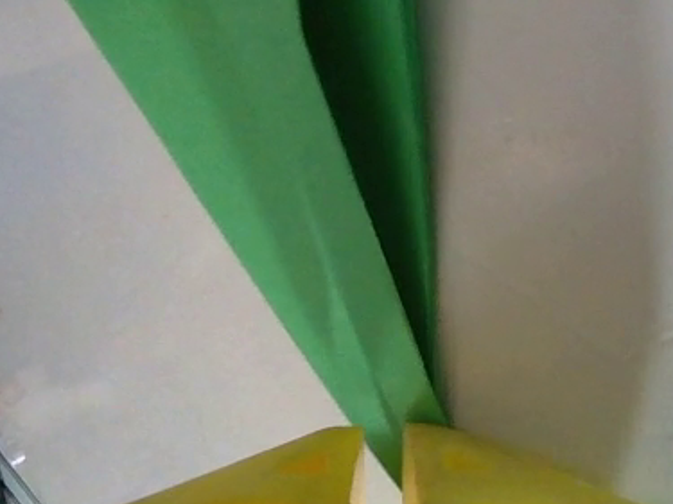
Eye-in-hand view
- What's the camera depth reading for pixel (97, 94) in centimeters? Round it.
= 12
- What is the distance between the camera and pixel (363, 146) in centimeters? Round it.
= 8
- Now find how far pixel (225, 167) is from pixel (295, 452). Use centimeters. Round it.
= 4
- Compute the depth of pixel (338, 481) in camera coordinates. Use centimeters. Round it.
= 8
